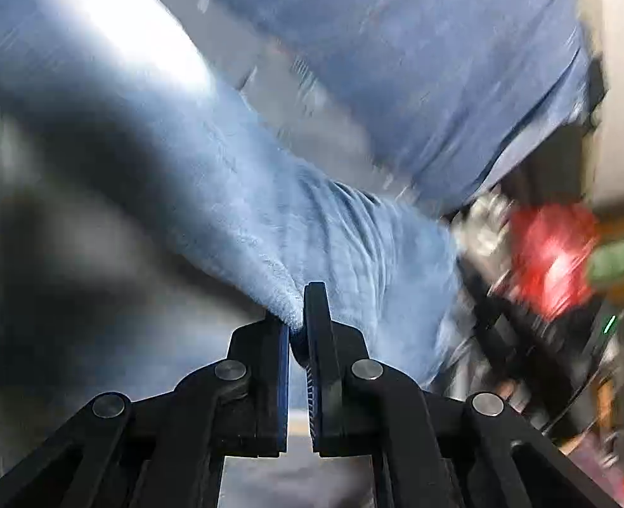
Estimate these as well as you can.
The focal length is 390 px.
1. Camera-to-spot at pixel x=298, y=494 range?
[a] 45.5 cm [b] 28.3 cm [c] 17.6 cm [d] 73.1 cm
b
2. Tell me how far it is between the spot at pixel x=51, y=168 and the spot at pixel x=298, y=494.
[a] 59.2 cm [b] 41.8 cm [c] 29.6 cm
c
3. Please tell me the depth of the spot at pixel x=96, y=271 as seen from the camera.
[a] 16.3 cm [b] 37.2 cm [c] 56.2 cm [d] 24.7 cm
a
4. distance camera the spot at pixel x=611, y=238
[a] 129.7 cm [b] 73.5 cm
a
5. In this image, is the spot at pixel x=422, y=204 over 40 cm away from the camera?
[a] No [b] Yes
b
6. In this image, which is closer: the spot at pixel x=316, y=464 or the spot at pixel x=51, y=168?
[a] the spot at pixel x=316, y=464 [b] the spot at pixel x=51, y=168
b
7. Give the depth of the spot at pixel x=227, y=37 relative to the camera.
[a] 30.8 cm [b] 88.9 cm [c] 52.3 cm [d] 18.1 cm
a
